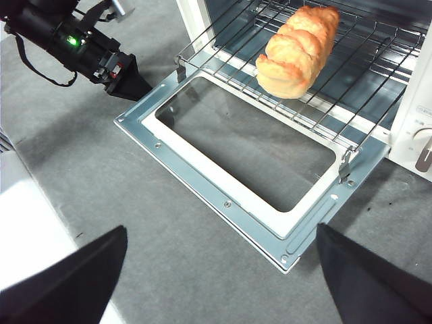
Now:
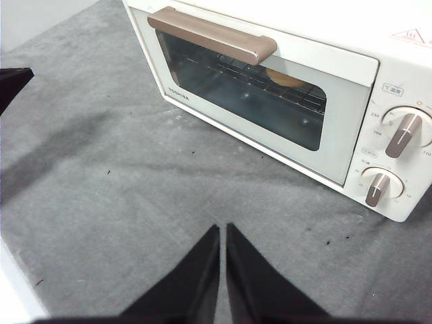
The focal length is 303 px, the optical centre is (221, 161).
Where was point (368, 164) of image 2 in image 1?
[422, 125]
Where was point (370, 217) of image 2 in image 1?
[417, 185]
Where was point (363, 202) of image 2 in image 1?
[412, 167]
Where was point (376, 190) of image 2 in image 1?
[430, 152]
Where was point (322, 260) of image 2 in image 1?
[362, 226]
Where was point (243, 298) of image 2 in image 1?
on the gripper
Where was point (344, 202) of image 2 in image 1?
[389, 169]
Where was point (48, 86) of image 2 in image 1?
hidden
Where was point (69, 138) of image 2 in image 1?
[105, 99]
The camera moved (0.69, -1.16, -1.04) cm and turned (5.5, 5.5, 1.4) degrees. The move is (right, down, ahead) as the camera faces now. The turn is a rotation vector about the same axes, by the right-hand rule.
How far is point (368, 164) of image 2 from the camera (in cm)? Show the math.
Same point in image 1: (422, 125)
Lens distortion: small
With the camera's turn undone = (422, 125) rotated by (-5.5, -5.5, -1.4) degrees = (381, 151)
Parallax in x = 381 − 368 = 13 px
Pixels from centre = 381 − 221 = 160 px
Depth = (focal length × move right − pixels from centre × move ahead) / parallax = (303 × 0.69 − 160 × (-1.04)) / 13 = (209.07 − (-166.4)) / 13 = 375.47 / 13 = 28.9 cm
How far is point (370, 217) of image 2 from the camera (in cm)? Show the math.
Same point in image 1: (417, 185)
Lens distortion: small
With the camera's turn undone = (417, 185) rotated by (-5.5, -5.5, -1.4) degrees = (381, 208)
Parallax in x = 381 − 370 = 11 px
Pixels from centre = 381 − 221 = 160 px
Depth = (focal length × move right − pixels from centre × move ahead) / parallax = (303 × 0.69 − 160 × (-1.04)) / 11 = (209.07 − (-166.4)) / 11 = 375.47 / 11 = 34.1 cm
